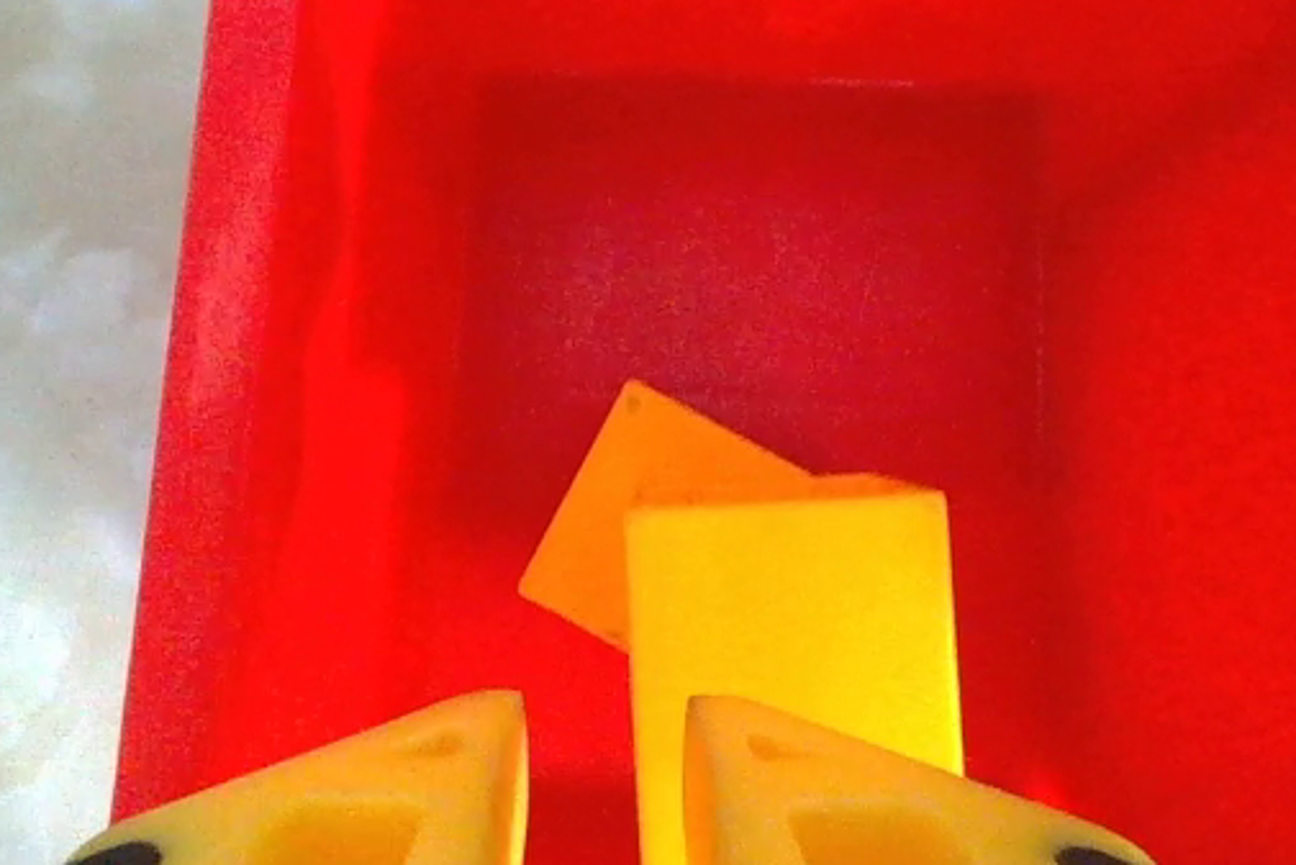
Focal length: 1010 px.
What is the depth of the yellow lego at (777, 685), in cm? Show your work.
Real span ≈ 3.7 cm
Endpoints: (631, 695), (956, 674)
Apparent span = √((956 − 631)² + (695 − 674)²) = 326 px
Distance from the camera = focal length × real span / apparent span = 1010 × 3.7 / 326 = 11.5 cm
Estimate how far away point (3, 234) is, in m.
0.181
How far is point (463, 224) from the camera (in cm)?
17.1
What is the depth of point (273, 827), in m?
0.068
